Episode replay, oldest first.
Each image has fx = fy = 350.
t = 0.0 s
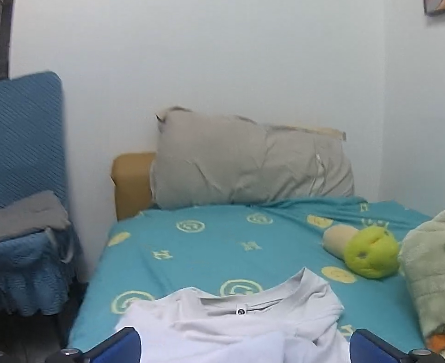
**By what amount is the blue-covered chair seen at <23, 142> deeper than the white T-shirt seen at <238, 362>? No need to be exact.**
roughly 83 cm

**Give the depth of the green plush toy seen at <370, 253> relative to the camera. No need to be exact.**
roughly 63 cm

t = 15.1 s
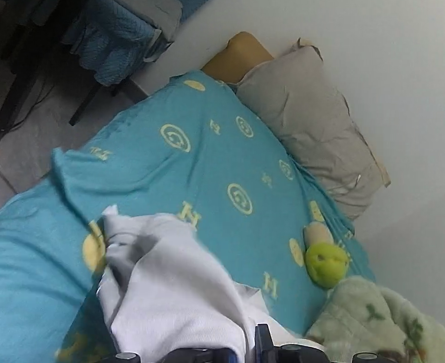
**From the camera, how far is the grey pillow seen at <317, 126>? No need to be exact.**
roughly 121 cm

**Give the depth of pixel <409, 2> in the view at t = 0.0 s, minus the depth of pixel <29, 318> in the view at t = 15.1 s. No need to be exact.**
87 cm

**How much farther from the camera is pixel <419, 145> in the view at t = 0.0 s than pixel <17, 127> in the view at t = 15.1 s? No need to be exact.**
27 cm

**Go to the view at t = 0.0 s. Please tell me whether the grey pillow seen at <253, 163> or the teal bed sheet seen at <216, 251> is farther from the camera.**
the grey pillow

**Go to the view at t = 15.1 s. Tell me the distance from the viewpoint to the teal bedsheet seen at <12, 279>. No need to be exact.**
roughly 29 cm

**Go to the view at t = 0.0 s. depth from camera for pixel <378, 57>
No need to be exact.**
roughly 137 cm

